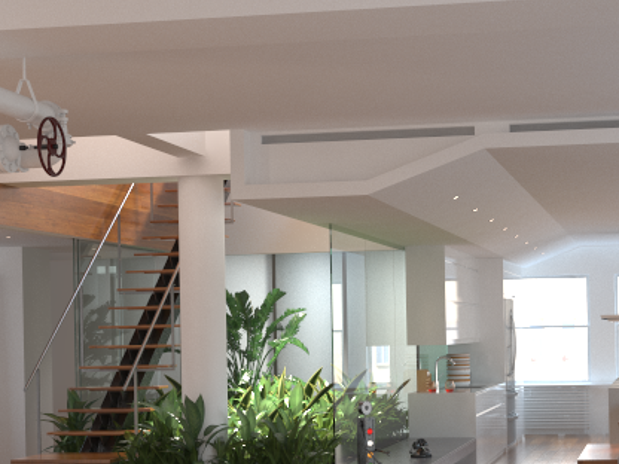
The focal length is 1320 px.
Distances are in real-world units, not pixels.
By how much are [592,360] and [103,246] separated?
7906mm

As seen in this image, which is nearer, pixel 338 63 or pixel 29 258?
pixel 338 63

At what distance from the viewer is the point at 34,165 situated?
20.6ft

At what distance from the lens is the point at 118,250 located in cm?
1199

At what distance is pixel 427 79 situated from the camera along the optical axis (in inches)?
269

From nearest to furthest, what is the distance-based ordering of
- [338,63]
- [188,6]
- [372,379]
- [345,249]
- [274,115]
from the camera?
[188,6] → [338,63] → [274,115] → [345,249] → [372,379]

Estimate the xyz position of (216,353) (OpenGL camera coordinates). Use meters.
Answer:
(-0.67, -0.88, -9.65)

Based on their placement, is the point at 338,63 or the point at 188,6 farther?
the point at 338,63

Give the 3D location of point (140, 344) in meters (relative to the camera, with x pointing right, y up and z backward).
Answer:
(-1.44, -0.97, -11.47)

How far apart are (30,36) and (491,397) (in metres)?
9.31

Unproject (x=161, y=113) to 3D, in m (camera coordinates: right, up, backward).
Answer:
(-0.85, 0.68, -7.86)

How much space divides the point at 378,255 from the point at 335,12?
689cm

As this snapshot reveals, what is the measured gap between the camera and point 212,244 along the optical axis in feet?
31.8

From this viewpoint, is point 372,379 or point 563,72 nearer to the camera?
point 563,72

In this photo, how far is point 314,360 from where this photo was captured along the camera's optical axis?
13887mm

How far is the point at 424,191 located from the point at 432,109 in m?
1.18

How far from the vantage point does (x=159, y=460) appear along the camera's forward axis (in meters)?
9.67

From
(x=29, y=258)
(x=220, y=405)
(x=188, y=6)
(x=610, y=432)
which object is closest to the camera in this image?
(x=188, y=6)

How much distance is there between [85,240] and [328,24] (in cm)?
687

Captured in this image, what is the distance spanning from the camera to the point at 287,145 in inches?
335

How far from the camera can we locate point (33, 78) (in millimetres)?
6791

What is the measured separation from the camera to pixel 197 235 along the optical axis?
31.8 feet

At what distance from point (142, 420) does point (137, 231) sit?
220 centimetres
